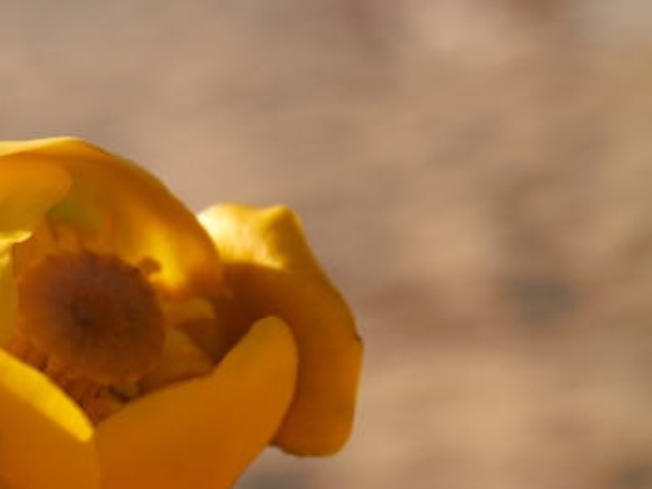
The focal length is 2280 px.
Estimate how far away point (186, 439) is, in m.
0.172
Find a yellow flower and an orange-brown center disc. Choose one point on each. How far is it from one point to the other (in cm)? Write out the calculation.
Yellow flower: at (76, 358), depth ≈ 17.9 cm
Orange-brown center disc: at (91, 317), depth ≈ 17.7 cm
Difference in the image plane ≈ 0.3 cm
Depth difference = 17.9 - 17.7 = 0.2 cm
Distance = √(difference in the image plane² + depth difference²) = √(0.3² + 0.2²) = 0.4 cm
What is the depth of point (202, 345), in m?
0.191
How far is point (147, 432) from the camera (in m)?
0.170
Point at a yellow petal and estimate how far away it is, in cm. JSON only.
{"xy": [82, 204], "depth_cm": 19.2}
